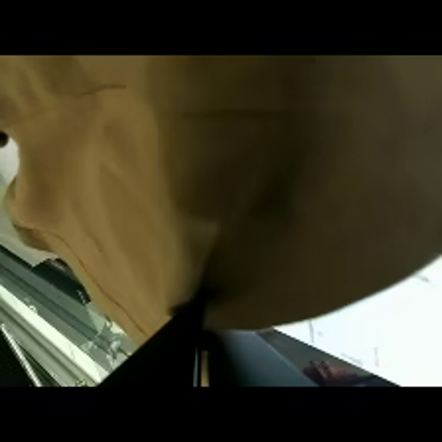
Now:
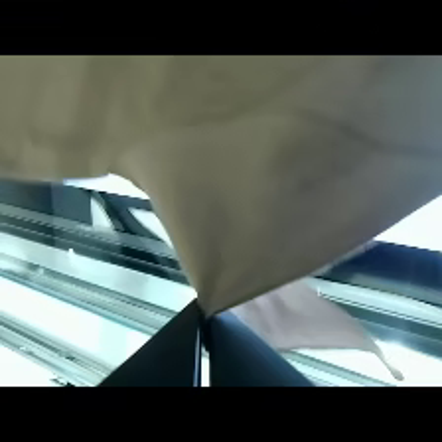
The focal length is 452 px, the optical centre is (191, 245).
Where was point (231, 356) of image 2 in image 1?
on the gripper
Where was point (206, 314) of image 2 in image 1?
on the gripper
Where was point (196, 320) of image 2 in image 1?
on the gripper
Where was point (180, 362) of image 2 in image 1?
on the gripper
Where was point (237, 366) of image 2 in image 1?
on the gripper
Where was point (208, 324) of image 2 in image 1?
on the gripper
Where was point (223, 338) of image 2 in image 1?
on the gripper
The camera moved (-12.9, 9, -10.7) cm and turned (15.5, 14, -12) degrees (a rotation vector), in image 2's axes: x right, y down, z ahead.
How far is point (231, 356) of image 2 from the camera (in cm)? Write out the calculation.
Same point in image 1: it moves with the camera, so can't triangulate
Depth by eye ≈ 14.6 cm
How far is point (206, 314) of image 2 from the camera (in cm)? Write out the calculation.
Same point in image 1: it moves with the camera, so can't triangulate
Depth by eye ≈ 17.6 cm
